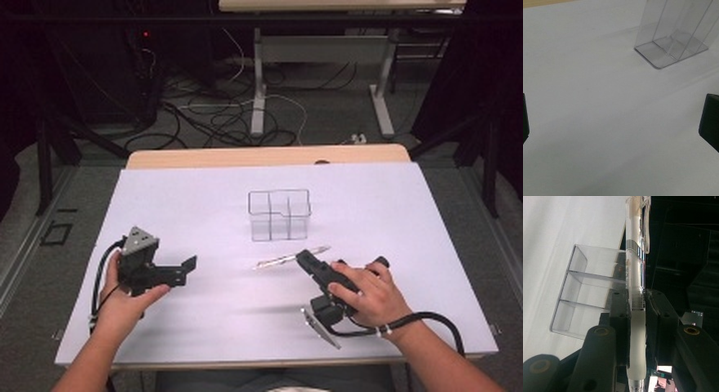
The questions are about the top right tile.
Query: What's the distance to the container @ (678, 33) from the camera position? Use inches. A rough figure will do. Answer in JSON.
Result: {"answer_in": 9}
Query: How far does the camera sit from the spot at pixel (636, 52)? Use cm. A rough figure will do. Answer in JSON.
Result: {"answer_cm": 28}
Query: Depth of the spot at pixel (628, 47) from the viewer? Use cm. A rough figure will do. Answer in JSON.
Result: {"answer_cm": 29}
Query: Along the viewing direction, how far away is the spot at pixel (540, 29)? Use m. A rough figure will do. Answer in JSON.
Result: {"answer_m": 0.28}
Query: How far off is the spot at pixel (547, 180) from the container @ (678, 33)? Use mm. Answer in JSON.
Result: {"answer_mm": 213}
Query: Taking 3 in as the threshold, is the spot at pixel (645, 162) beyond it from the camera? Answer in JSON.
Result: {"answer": true}
